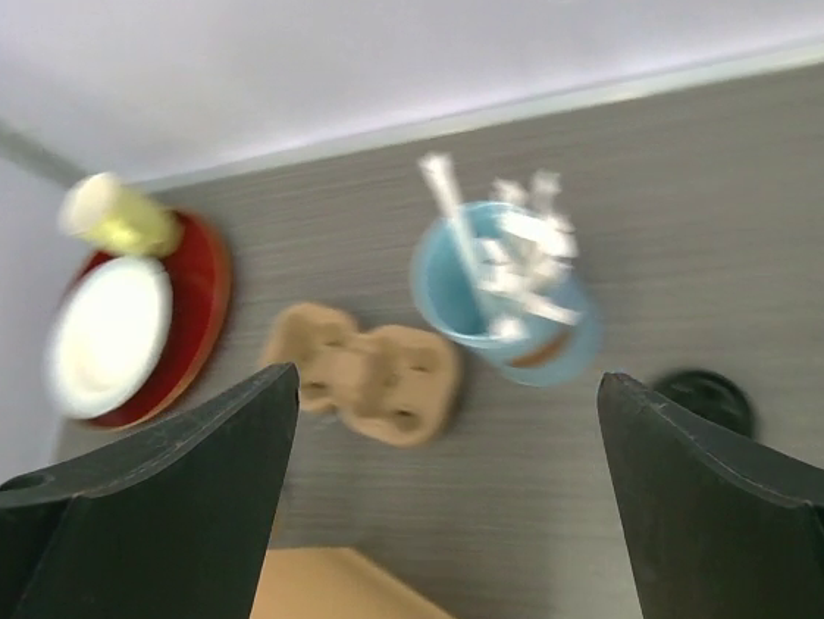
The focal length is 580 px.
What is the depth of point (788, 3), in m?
0.504
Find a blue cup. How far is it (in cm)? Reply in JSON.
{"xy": [553, 353], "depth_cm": 45.0}
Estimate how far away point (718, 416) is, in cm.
42.2
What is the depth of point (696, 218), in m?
0.517
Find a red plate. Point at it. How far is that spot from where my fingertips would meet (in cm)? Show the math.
Where the fingertips would meet: pixel (445, 389), depth ≈ 14.9 cm
Red plate: pixel (197, 268), depth ≈ 73.8 cm
Ahead = object depth - fingertip depth = 73.8 - 14.9 = 58.9 cm
Right of the fingertips ≈ -33.1 cm
Down from the fingertips ≈ -8.4 cm
Straight-line distance = sqrt(ahead^2 + right^2 + down^2) = sqrt(58.9^2 + (-33.1)^2 + (-8.4)^2) = 68.1 cm
